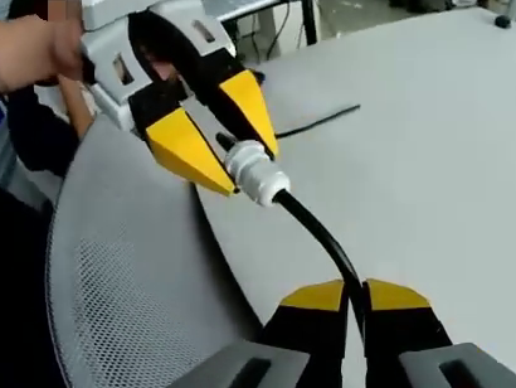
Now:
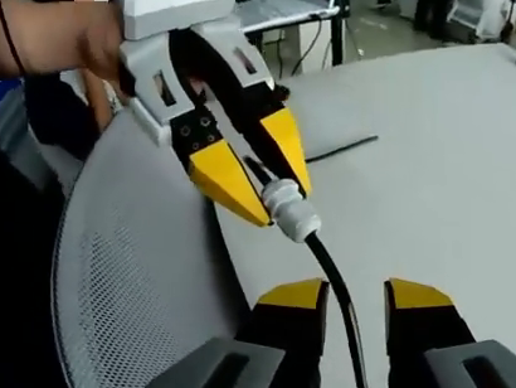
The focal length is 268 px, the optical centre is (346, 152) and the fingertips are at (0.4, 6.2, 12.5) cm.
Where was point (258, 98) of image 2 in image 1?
[218, 65]
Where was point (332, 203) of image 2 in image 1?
[312, 173]
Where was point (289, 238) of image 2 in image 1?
[256, 203]
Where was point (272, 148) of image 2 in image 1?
[233, 110]
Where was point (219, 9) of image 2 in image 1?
out of view
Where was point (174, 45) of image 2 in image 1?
[133, 29]
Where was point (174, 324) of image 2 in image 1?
[173, 328]
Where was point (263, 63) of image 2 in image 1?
[226, 37]
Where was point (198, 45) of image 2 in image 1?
[157, 25]
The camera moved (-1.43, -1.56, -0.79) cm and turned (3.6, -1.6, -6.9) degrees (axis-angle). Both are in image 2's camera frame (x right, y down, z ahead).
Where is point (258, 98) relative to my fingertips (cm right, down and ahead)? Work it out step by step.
In image 1: (218, 65)
Lens distortion: too large to triangulate
Depth by eye ≈ 14.3 cm
Right of the camera ≈ -5.0 cm
Down from the camera ≈ -3.0 cm
From the fingertips = (right, down, depth) - fingertips = (-5.0, -3.0, 14.3) - (0.4, 6.2, 12.5) = (-5.4, -9.2, 1.8) cm
Between the fingers? no
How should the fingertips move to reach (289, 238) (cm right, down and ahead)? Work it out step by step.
In image 1: (256, 203)
Lens distortion: too large to triangulate
Depth by eye ≈ 11.3 cm
Right of the camera ≈ -2.5 cm
Down from the camera ≈ 3.8 cm
From the fingertips = (right, down, depth) - fingertips = (-2.5, 3.8, 11.3) - (0.4, 6.2, 12.5) = (-2.9, -2.4, -1.2) cm
Between the fingers? no
